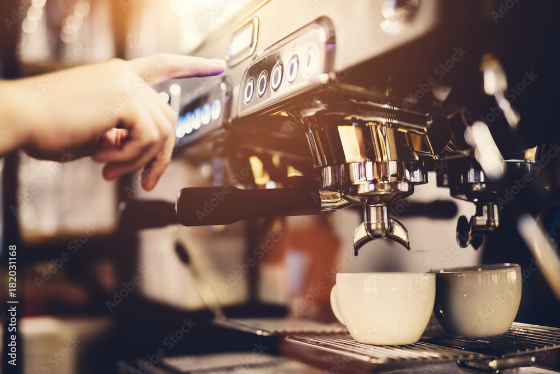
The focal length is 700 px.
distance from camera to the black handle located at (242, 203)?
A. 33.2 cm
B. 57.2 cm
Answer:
B
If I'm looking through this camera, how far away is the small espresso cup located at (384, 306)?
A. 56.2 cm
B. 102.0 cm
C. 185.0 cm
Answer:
A
